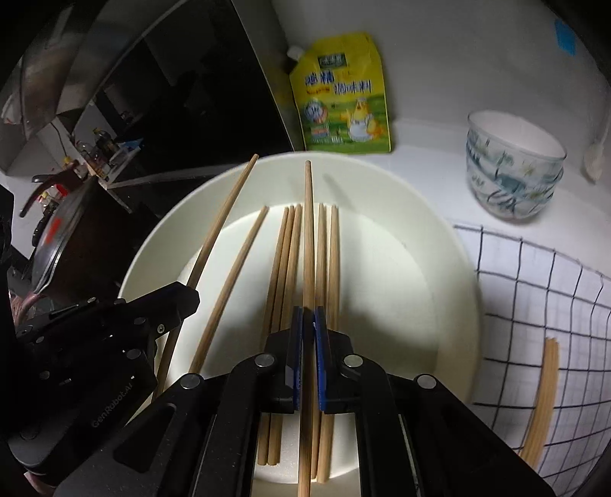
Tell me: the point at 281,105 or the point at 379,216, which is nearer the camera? point at 379,216
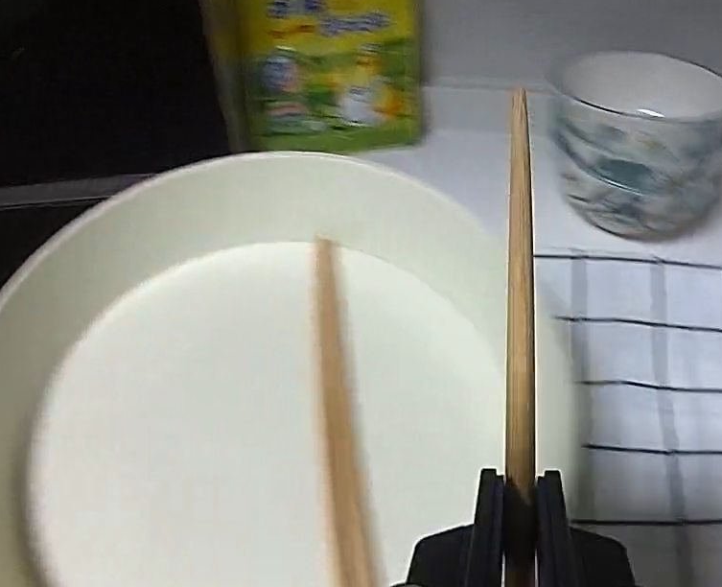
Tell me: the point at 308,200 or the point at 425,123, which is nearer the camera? point at 308,200
